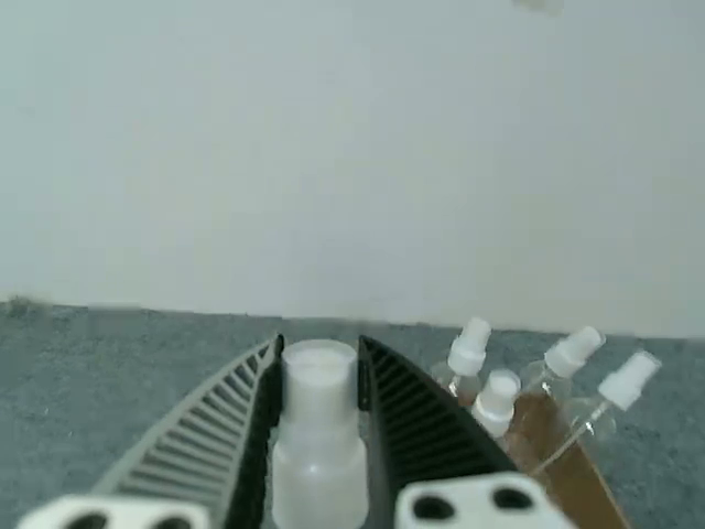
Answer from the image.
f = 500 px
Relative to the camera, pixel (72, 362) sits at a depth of 39.4 centimeters.
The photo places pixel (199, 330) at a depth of 44.1 centimeters.
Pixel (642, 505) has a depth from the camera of 37.1 centimeters.
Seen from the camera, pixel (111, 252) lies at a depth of 48.3 centimeters.
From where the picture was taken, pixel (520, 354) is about 50.2 centimeters away.
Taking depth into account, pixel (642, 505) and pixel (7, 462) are 44.8 centimeters apart.
